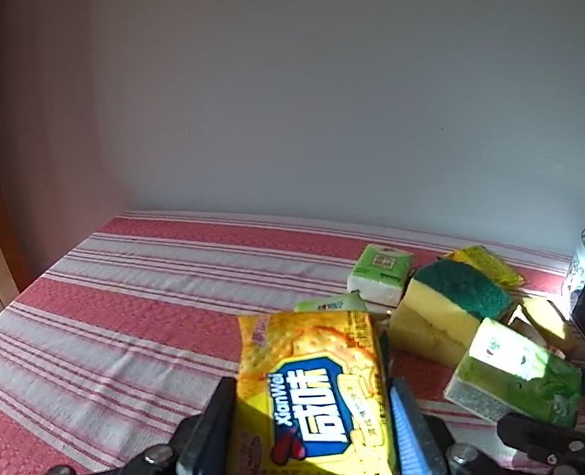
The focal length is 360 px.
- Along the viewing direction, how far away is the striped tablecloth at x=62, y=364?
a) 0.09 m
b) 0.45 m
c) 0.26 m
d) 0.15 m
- c)
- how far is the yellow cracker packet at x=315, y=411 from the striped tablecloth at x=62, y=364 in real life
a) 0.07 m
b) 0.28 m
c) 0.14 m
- b)
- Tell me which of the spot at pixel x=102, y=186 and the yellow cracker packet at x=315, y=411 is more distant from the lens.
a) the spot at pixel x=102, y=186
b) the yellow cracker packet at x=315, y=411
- a)
